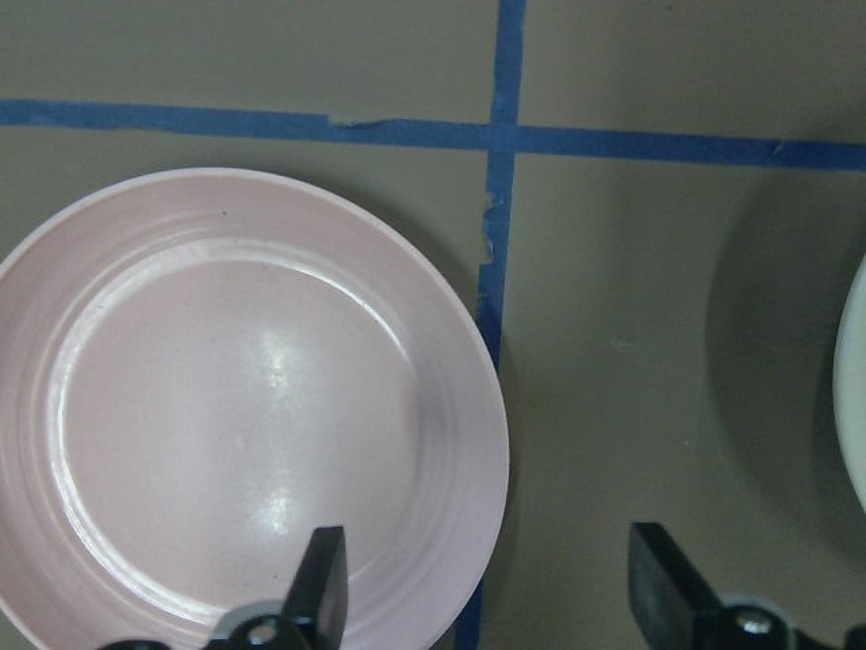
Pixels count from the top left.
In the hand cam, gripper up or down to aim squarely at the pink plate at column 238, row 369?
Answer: The answer is up.
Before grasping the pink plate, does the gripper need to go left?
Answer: Yes
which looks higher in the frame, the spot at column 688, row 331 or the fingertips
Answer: The spot at column 688, row 331 is higher in the frame.
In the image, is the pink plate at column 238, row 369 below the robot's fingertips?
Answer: No.
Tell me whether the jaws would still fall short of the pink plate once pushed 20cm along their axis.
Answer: No
